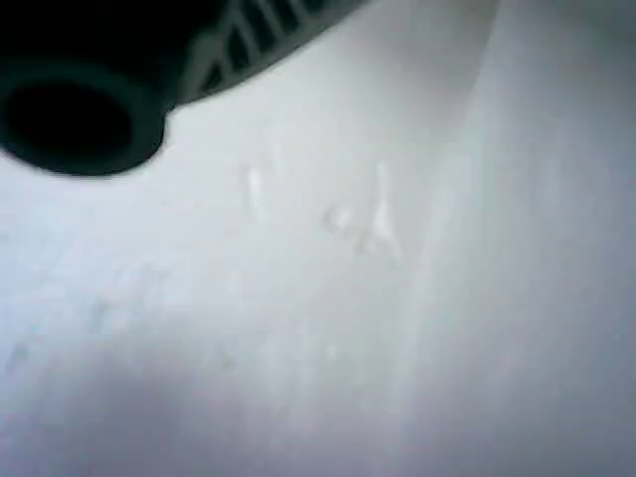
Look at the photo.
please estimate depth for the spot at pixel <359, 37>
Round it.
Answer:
17 cm
